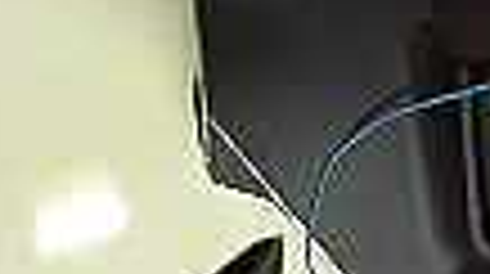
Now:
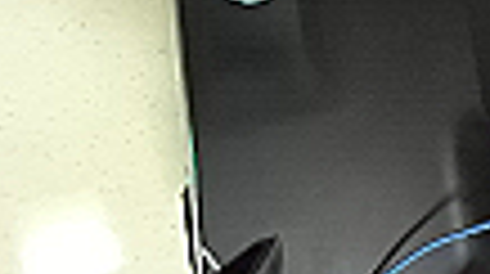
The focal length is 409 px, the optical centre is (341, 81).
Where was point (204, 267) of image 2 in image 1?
[209, 130]
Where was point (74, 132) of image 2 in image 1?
[92, 61]
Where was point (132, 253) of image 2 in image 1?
[144, 168]
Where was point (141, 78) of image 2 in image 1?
[151, 16]
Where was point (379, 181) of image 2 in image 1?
[347, 73]
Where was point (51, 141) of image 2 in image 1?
[73, 68]
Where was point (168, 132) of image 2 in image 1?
[175, 64]
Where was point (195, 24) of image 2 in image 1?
out of view
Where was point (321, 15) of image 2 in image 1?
out of view
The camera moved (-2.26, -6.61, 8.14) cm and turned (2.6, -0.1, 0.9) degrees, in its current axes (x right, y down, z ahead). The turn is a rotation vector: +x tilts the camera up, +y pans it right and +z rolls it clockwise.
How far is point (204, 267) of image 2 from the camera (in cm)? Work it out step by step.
Same point in image 1: (209, 130)
Lens distortion: small
Without the rotation = (209, 130) rotated by (-2.6, 0.1, -0.9) degrees = (210, 151)
Disparity in y = 151 − 267 = -116 px
Pixels from centre = 151 − 81 = 70 px
Depth = (focal length × move down − pixels from centre × move ahead) / disparity = (409 × (-6.61) − 70 × 8.14) / (-116) = (-2703.49 − 569.8) / (-116) = -3273.29 / (-116) = 28.2 cm
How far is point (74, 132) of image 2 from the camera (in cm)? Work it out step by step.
Same point in image 1: (92, 61)
Lens distortion: small
Without the rotation = (92, 61) rotated by (-2.6, 0.1, -0.9) degrees = (93, 83)
Disparity in y = 83 − 132 = -49 px
Pixels from centre = 83 − 81 = 2 px
Depth = (focal length × move down − pixels from centre × move ahead) / disparity = (409 × (-6.61) − 2 × 8.14) / (-49) = (-2703.49 − 16.28) / (-49) = -2719.77 / (-49) = 55.5 cm
